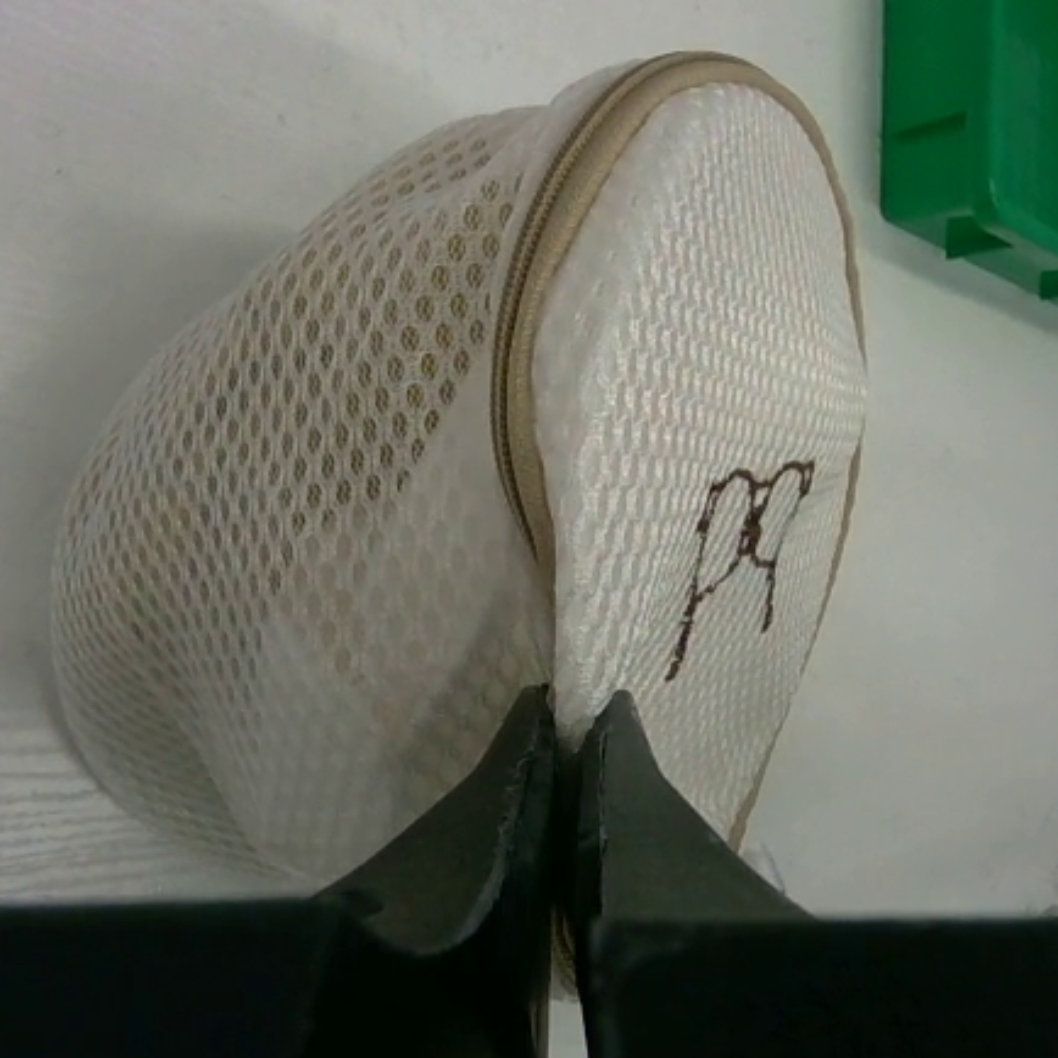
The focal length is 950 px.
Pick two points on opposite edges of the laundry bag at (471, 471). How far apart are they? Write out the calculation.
Real span ≈ 16.2 cm
Edges: (64, 517), (862, 428)
Apparent span = sqrt((862 - 64)^2 + (517 - 428)^2) = 803 px
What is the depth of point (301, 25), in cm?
24.4
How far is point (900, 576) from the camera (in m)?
0.47
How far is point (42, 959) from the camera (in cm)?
3.2
